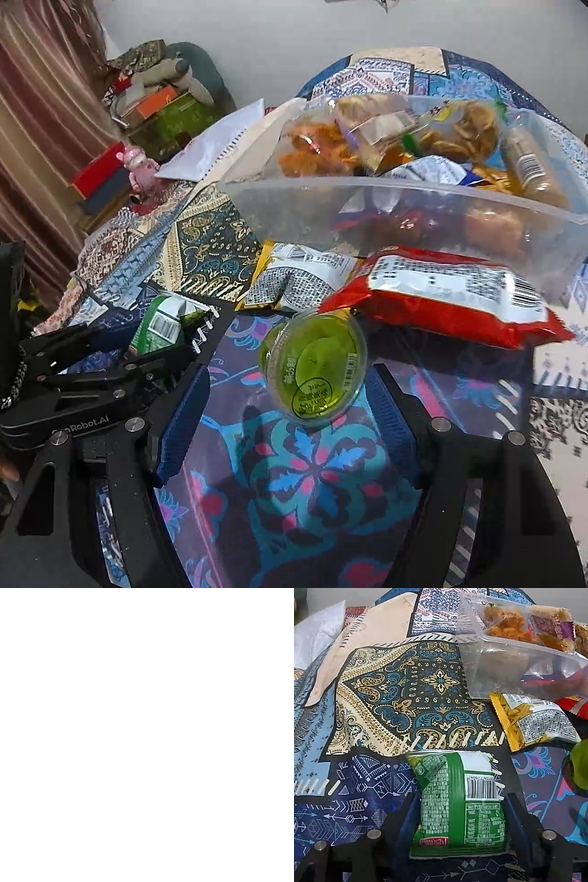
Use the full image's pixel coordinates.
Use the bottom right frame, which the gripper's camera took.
From this photo, how wide is the green snack packet at 459,802? (in centimeters)
=> ~4.6 centimetres
Nearer to camera: the patchwork spread at 412,693, or the green snack packet at 459,802?
=> the green snack packet
